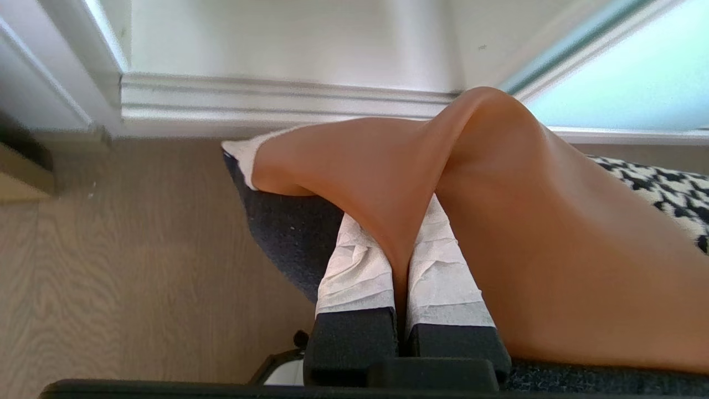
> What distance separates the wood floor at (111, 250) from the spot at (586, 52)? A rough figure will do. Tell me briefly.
About 874 mm, straight-line.
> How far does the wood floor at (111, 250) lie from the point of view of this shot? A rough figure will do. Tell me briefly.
653 mm.
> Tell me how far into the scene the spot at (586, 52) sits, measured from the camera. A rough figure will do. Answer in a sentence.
The depth is 577 mm.
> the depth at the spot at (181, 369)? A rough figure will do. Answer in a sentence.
It's roughly 664 mm from the lens.
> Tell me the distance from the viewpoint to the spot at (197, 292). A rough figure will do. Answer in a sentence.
It's roughly 687 mm from the lens.
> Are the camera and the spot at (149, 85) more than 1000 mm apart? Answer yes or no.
no
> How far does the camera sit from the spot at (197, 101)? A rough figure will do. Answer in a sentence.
The depth is 697 mm.
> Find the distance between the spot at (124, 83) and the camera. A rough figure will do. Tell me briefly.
Approximately 650 mm.
